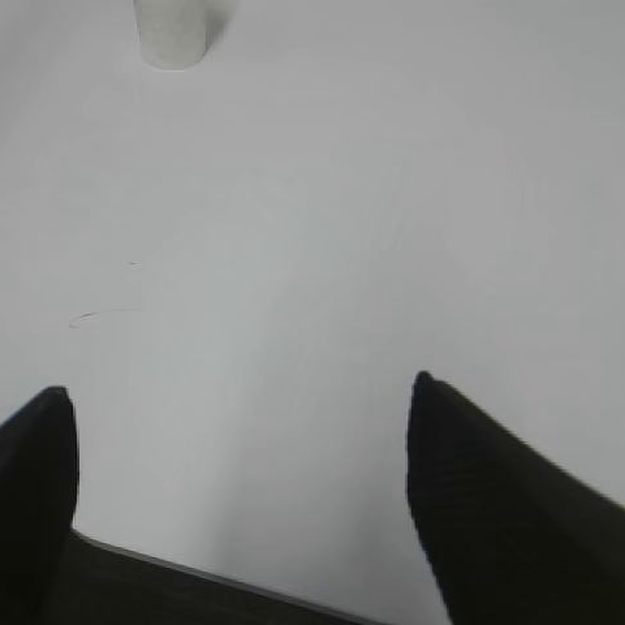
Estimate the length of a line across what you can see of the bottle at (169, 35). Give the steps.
True size ≈ 5.3 cm
Edge pixels: (139, 35), (206, 35)
Size in the image = 206 - 139 = 67 px
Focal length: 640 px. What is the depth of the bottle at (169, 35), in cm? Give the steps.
Depth = focal length * true size / size in the image = 640 * 5.3 / 67 = 50.6 cm
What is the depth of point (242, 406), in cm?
35.8
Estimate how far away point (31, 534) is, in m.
0.096
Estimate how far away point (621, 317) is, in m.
0.403
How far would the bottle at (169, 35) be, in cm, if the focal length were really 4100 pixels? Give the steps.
Depth = focal length * true size / size in the image = 4100 * 5.3 / 67 = 324.3 cm
